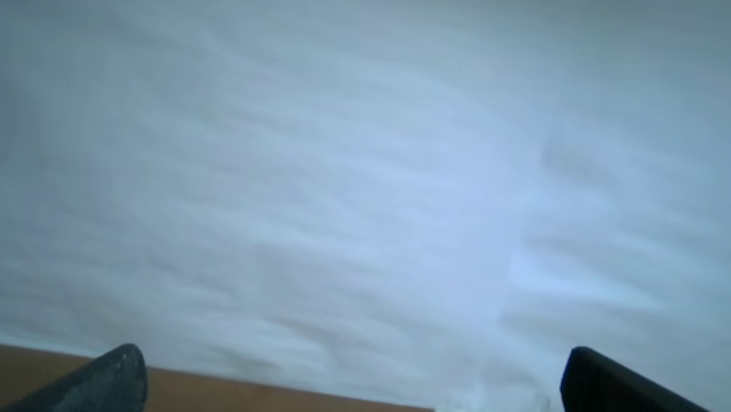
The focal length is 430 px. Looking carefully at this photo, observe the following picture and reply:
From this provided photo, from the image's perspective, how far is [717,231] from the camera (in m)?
0.670

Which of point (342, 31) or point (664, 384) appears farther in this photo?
point (664, 384)

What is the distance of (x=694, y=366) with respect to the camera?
0.700 meters

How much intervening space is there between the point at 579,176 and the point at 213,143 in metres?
0.536

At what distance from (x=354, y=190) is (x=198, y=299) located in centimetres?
28.3

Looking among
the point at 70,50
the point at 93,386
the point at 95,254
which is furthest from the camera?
the point at 95,254

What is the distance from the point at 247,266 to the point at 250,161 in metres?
0.153

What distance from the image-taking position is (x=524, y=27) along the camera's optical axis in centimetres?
59.9

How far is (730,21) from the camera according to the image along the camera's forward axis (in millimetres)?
617

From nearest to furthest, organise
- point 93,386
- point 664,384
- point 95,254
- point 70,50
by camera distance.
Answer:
point 93,386 < point 70,50 < point 95,254 < point 664,384

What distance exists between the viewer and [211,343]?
2.092 feet

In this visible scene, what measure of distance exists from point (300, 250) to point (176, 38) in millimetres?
335

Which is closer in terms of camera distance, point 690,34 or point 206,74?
point 206,74

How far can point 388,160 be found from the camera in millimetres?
619

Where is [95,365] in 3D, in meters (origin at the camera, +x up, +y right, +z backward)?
(-0.032, -0.054, -0.081)

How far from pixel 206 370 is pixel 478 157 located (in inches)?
20.54

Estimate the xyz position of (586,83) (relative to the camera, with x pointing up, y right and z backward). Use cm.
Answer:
(17.3, 31.4, -62.0)

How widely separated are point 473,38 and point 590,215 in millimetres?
319

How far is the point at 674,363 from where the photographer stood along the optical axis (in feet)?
2.293

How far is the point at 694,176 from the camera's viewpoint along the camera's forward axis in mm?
654

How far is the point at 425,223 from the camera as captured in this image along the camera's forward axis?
64.0cm

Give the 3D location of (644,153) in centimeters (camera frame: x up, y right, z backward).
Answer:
(7.7, 41.2, -64.4)

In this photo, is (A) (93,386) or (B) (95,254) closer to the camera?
(A) (93,386)
